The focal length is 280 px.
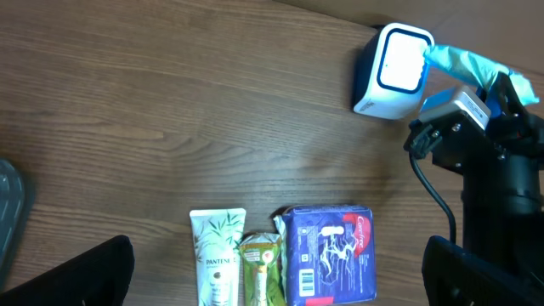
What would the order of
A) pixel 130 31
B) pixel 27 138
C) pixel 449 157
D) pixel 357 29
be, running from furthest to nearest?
pixel 357 29 → pixel 130 31 → pixel 27 138 → pixel 449 157

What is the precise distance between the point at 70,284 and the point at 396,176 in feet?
1.534

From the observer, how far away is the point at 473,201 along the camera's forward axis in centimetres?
26.2

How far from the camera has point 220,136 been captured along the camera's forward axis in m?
0.413

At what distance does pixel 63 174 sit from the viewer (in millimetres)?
366

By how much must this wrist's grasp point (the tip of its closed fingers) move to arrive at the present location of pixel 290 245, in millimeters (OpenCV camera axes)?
(23, 86, 267)

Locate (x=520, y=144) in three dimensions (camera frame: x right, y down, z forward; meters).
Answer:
(0.219, -0.008, 0.242)

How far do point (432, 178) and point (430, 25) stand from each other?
0.863 feet

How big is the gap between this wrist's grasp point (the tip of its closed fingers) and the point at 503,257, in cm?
23.8

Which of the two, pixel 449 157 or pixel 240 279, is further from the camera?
pixel 240 279

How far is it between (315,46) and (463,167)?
294 millimetres

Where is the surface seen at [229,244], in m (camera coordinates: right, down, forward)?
(-0.058, 0.120, 0.368)

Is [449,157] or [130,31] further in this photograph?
[130,31]

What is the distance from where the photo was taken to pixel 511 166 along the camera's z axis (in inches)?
9.80

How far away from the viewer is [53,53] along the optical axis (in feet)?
1.263

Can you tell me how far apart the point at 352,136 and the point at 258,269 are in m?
0.253

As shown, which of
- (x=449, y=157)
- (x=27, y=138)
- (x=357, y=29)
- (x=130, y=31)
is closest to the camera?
(x=449, y=157)

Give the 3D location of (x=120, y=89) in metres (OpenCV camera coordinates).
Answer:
(-0.221, -0.093, 0.395)

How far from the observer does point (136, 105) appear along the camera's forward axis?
39.7 centimetres

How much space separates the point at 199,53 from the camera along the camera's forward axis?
425 mm

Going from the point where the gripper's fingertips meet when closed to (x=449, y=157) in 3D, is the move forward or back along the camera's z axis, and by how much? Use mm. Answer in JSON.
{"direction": "forward", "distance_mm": 192}

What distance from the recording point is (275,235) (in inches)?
14.52

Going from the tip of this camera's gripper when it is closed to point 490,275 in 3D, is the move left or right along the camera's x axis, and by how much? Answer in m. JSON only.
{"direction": "right", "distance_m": 0.053}

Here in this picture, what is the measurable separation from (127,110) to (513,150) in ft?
1.494

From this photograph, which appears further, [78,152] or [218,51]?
[218,51]

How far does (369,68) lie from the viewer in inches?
16.34

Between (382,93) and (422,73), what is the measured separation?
69 millimetres
